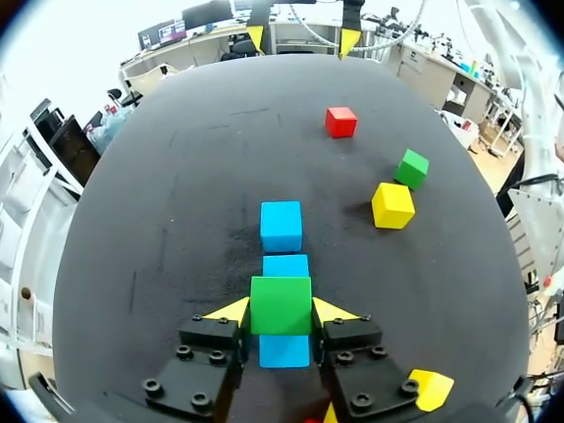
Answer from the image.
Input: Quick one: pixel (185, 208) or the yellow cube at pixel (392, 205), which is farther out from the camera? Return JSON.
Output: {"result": "pixel (185, 208)"}
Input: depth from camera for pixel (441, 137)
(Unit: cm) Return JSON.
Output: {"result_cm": 26.7}
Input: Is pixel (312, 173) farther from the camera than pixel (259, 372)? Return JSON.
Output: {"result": true}
